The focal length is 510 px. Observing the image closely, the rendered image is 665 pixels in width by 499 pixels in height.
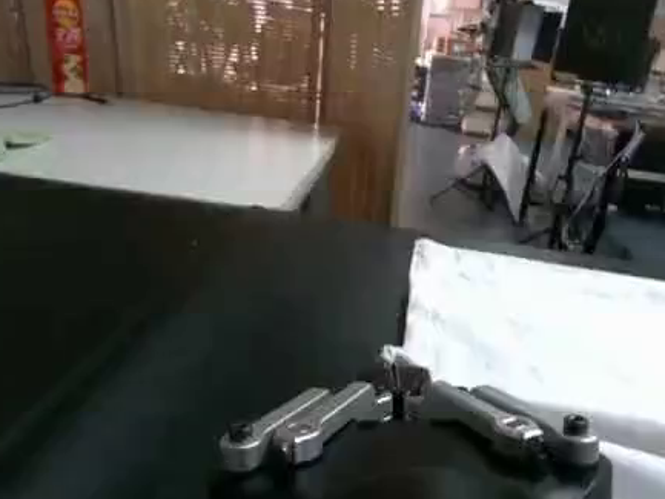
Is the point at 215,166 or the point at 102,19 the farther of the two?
the point at 102,19

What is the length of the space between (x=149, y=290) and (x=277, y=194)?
1.002 feet

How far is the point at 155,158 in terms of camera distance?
0.774 meters

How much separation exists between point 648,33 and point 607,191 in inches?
25.85

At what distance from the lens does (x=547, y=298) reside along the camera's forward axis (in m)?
0.416

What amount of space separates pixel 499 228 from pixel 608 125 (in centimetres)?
112.2

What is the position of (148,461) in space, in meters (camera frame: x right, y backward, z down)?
(-0.087, -0.246, 0.101)

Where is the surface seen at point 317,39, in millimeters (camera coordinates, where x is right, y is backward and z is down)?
(-32, -1134, -469)

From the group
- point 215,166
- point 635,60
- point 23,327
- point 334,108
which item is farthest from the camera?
point 635,60

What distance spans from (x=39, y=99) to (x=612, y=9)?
2.097 m

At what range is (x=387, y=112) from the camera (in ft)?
3.200

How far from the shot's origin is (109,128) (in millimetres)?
937

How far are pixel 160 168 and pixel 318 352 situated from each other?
0.495 metres

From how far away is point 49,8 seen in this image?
1099mm

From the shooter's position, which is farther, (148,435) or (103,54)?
(103,54)

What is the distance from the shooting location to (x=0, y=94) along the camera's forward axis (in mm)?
1114

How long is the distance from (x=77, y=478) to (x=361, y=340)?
18.2cm

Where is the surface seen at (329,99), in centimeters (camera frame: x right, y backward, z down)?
(-0.4, -113.3, -33.5)

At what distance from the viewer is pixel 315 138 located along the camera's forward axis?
1.006 metres

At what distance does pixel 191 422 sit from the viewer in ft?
0.886

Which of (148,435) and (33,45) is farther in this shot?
(33,45)

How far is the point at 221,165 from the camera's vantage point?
0.781m

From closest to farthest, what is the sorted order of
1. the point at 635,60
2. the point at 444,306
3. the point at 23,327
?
the point at 23,327
the point at 444,306
the point at 635,60
